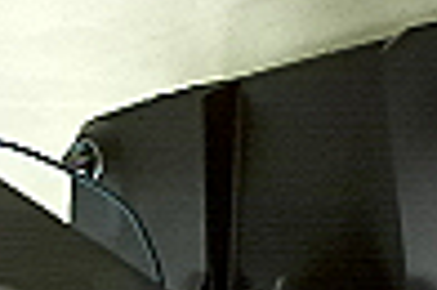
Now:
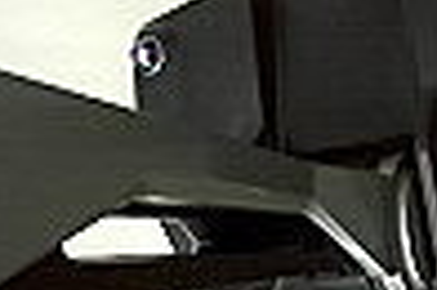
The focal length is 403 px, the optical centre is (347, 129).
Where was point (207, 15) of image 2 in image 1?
[155, 123]
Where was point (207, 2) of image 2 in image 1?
[157, 105]
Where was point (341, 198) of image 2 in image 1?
out of view
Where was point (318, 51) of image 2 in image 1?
[286, 182]
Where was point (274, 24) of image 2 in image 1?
[235, 139]
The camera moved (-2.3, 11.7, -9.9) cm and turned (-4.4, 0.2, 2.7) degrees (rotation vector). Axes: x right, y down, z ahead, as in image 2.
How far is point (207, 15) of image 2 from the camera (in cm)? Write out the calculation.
Match in image 1: (155, 123)
Lens distortion: small
Corrected for the turn = (155, 123) rotated by (4.4, -0.2, -2.7) degrees = (152, 101)
Parallax in y = 101 - 15 = 86 px
Pixels from centre = 101 - 129 = -28 px
Depth = (focal length * move down - pixels from centre * move ahead) / parallax = (403 * 11.7 - (-28) * (-9.9)) / 86 = (4715.1 - 277.2) / 86 = 4437.9 / 86 = 51.6 cm
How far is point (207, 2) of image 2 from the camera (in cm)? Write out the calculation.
Match in image 1: (157, 105)
Lens distortion: small
Corrected for the turn = (157, 105) rotated by (4.4, -0.2, -2.7) degrees = (152, 83)
Parallax in y = 83 - 2 = 81 px
Pixels from centre = 83 - 129 = -46 px
Depth = (focal length * move down - pixels from centre * move ahead) / parallax = (403 * 11.7 - (-46) * (-9.9)) / 81 = (4715.1 - 455.4) / 81 = 4259.7 / 81 = 52.6 cm
